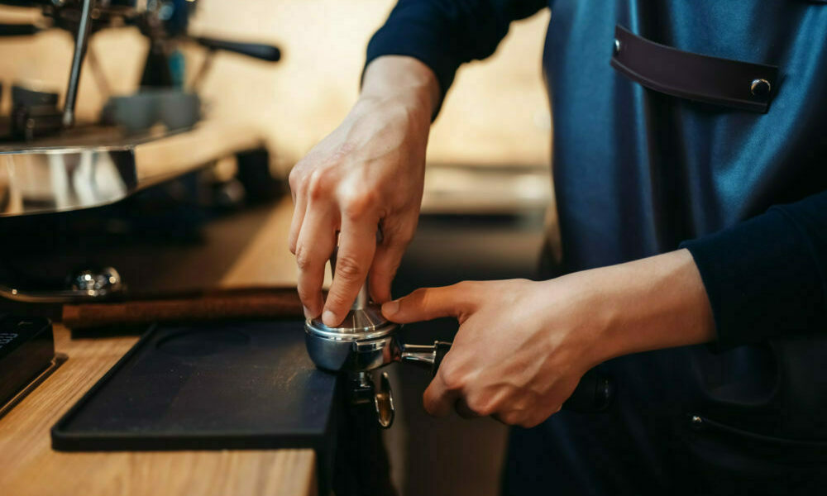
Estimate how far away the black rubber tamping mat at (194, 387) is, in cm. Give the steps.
Edge pixels: (52, 428), (329, 424)
Actual size ~ 19.6 cm
Apparent size = sqrt((329 - 52)**2 + (428 - 424)**2) = 277 px
Focal length ~ 600 px
Depth = focal length * actual size / apparent size = 600 * 19.6 / 277 = 42.5 cm
